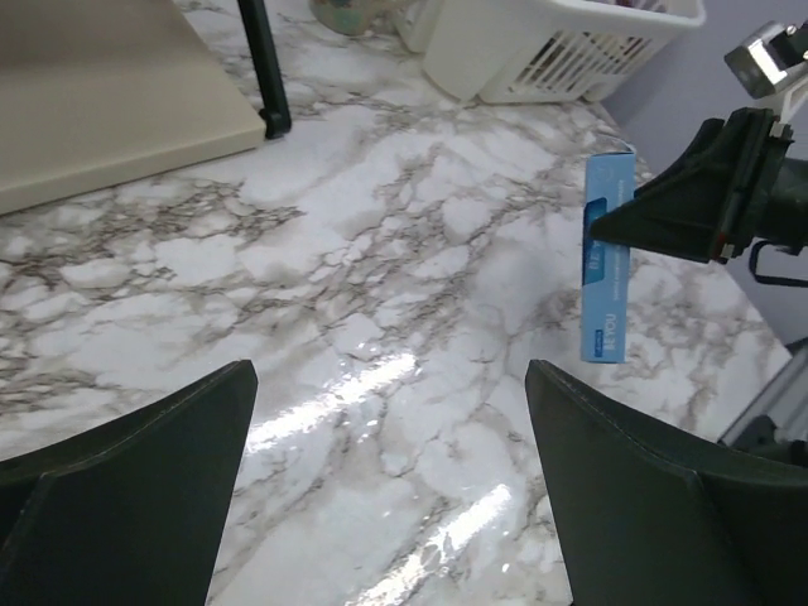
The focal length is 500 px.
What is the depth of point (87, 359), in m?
0.309
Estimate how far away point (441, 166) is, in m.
0.534
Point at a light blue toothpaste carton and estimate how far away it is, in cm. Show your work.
Location: (610, 171)
Opposite edges: (600, 363), (611, 153)
Size in the image = √((611 - 600)² + (363 - 153)²) = 210 px
Actual size ≈ 15.8 cm
Depth = focal length · actual size / size in the image = 500 · 15.8 / 210 = 37.6 cm
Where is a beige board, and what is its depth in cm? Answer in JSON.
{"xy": [116, 95], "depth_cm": 37.2}
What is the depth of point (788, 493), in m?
0.045
